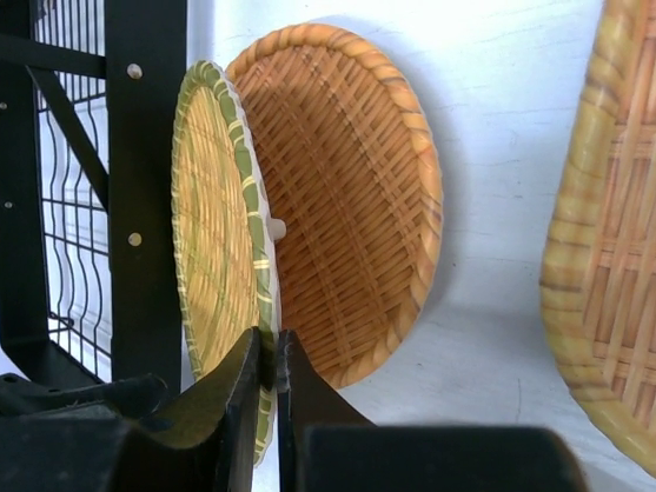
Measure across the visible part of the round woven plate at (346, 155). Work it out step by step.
Actual size ≈ 14.2 cm
Opposite edges: (311, 25), (387, 358)
Size in the image = √((387 − 311)² + (358 − 25)²) = 342 px
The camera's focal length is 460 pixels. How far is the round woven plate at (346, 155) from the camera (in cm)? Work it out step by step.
Depth = focal length × actual size ÷ size in the image = 460 × 14.2 ÷ 342 = 19.1 cm
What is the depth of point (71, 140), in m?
0.249
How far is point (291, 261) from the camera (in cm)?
23.4
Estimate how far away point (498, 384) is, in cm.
18.4
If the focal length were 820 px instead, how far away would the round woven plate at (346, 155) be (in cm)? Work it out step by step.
Depth = focal length × actual size ÷ size in the image = 820 × 14.2 ÷ 342 = 34.0 cm
